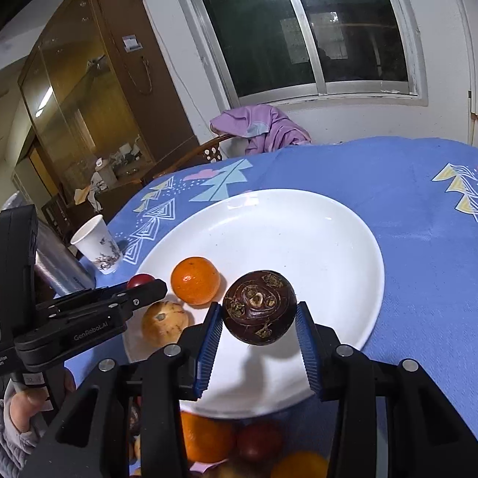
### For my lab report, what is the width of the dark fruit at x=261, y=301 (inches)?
About 1.5 in.

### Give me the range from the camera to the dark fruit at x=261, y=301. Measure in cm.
Roughly 11.0 cm.

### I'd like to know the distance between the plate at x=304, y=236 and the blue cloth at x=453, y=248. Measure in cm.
About 17.4 cm.

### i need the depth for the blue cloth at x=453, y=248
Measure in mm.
Looks like 179 mm.

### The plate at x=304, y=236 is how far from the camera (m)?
I'd say 0.243 m.

